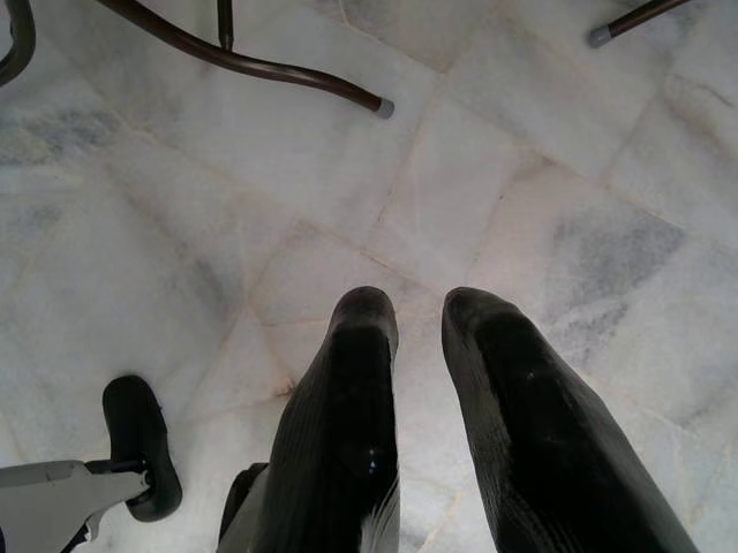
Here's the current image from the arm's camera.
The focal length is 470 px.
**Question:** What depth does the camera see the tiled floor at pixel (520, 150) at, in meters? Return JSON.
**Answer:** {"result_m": 0.672}

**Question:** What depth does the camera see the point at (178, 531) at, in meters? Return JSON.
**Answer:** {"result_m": 0.622}

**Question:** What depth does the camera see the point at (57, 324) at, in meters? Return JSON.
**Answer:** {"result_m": 0.651}

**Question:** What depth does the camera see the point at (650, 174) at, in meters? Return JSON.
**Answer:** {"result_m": 0.667}

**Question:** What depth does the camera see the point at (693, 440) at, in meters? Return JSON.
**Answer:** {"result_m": 0.635}

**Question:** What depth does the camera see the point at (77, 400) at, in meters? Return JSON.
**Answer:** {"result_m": 0.641}

